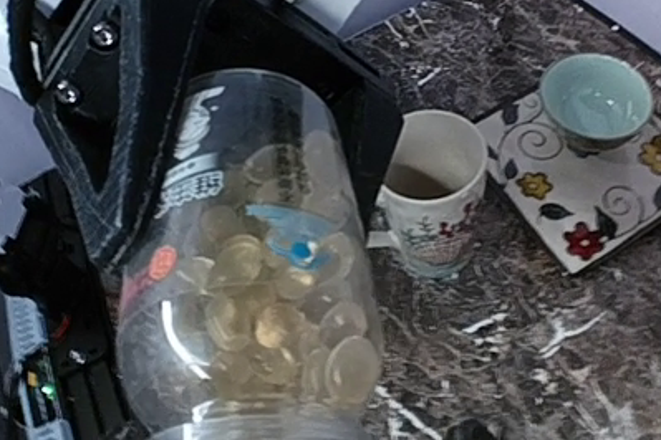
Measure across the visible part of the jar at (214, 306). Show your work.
True span ≈ 4.6 cm
Endpoints: (120, 306), (373, 306)
Span in the image = 373 - 120 = 253 px
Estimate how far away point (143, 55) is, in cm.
12.0
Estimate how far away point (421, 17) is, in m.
0.75
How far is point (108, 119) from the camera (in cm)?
15.3
